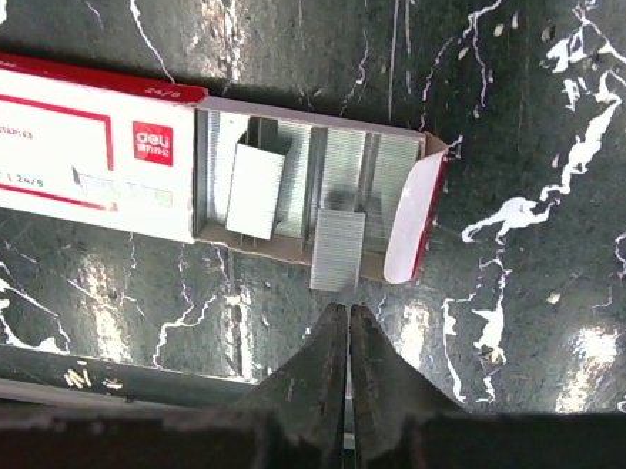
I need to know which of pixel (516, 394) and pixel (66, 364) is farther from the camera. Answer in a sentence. Pixel (66, 364) lies farther out.
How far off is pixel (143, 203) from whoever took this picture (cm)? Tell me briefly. 14.7 centimetres from the camera.
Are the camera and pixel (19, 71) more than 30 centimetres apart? no
